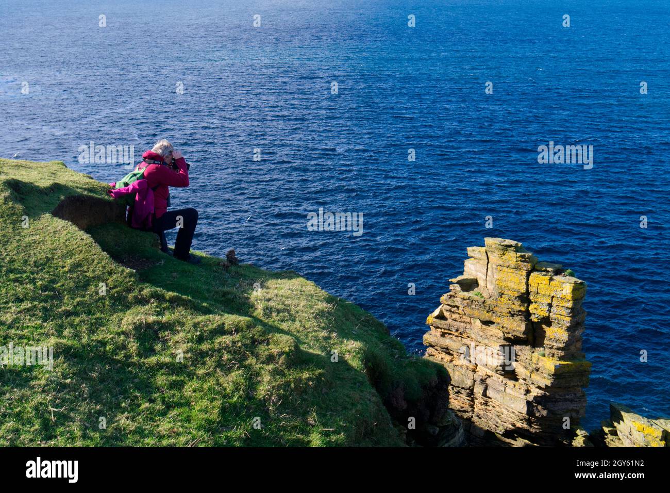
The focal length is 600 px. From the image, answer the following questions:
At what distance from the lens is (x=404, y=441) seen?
24344mm

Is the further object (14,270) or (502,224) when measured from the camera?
(502,224)

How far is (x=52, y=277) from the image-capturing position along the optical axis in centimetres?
2348

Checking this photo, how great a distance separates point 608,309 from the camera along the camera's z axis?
58094 millimetres

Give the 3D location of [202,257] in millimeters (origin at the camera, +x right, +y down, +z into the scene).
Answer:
(-6926, 578, 31484)

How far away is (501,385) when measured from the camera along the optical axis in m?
38.8

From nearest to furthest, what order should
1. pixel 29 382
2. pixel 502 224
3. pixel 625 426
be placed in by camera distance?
1. pixel 29 382
2. pixel 625 426
3. pixel 502 224

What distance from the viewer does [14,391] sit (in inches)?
736

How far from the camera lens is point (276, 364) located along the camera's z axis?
2220cm

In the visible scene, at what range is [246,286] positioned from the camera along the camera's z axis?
95.1 feet

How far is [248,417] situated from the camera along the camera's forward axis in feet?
66.6

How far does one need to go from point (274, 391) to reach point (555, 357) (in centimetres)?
2135

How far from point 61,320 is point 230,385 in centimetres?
671

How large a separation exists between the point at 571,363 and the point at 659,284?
32259 mm

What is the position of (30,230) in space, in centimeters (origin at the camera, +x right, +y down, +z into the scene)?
(-1280, -66, 2538)

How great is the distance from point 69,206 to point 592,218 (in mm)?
63995

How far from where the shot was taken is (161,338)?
22375 mm

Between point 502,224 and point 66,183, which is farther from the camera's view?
point 502,224

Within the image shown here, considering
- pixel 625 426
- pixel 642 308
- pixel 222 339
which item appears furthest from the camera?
pixel 642 308

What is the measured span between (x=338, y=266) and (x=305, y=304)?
3728cm

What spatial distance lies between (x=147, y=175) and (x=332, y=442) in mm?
14357

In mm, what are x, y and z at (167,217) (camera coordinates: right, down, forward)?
(-7875, -1347, 28406)

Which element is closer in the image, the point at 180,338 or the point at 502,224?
the point at 180,338
